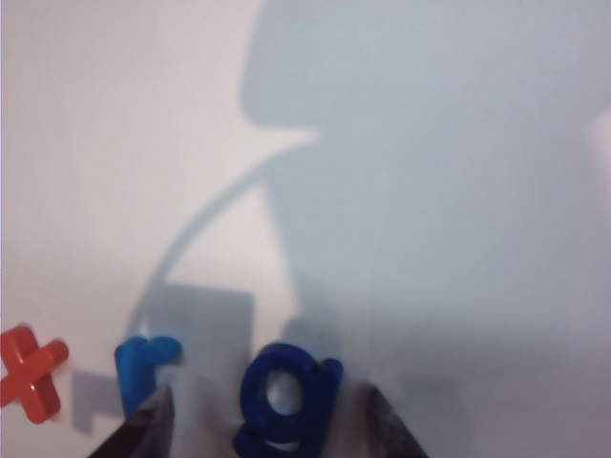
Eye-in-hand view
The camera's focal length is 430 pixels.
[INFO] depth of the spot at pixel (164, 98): 10.3 cm
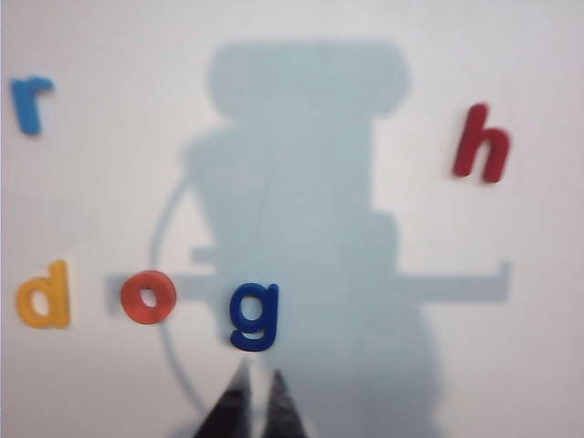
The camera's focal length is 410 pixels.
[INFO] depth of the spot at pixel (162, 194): 18.8 cm
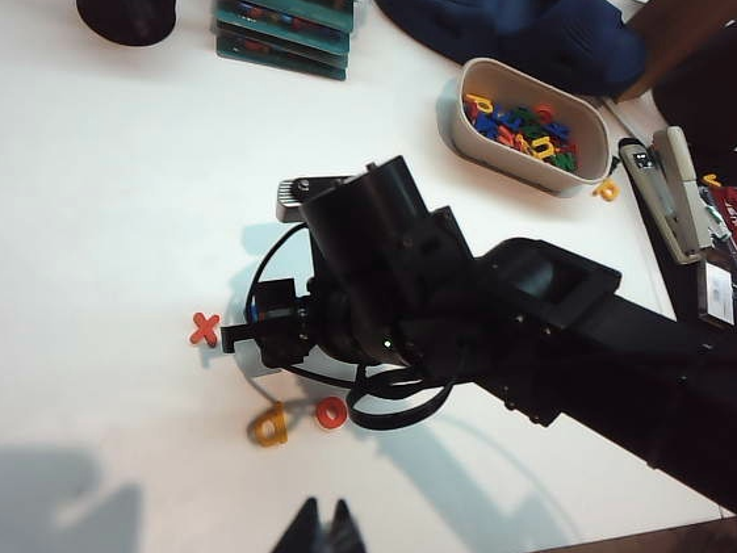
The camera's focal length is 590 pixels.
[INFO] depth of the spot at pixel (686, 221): 67.6 cm
